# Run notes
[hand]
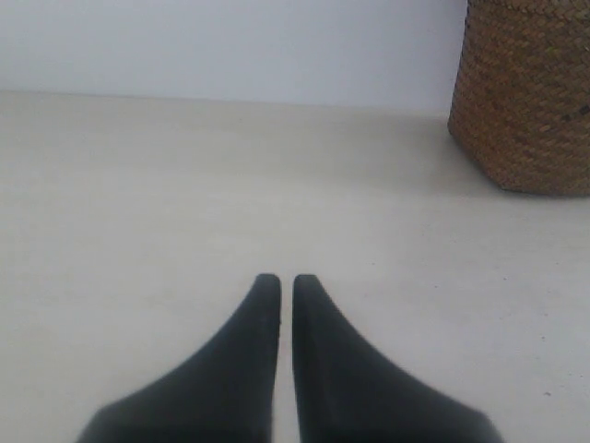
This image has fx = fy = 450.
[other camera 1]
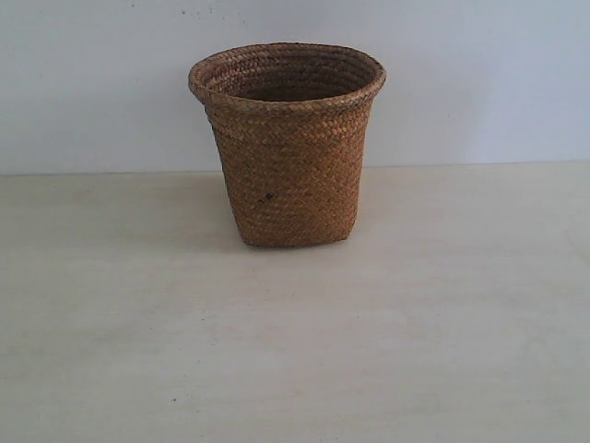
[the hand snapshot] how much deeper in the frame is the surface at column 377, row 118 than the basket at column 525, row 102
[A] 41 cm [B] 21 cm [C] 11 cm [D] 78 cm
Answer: [B] 21 cm
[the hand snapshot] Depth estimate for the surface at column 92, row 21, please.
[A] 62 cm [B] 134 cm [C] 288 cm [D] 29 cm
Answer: [A] 62 cm
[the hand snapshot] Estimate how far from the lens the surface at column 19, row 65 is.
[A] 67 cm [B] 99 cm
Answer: [A] 67 cm
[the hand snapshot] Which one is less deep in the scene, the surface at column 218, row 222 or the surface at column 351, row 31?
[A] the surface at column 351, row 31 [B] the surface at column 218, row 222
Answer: [B] the surface at column 218, row 222
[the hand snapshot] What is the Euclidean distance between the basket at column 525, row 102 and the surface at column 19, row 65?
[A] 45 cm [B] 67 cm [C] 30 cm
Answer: [B] 67 cm
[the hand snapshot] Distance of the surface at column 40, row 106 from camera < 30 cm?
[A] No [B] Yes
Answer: [A] No
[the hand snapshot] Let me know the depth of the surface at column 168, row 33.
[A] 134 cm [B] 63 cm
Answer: [B] 63 cm
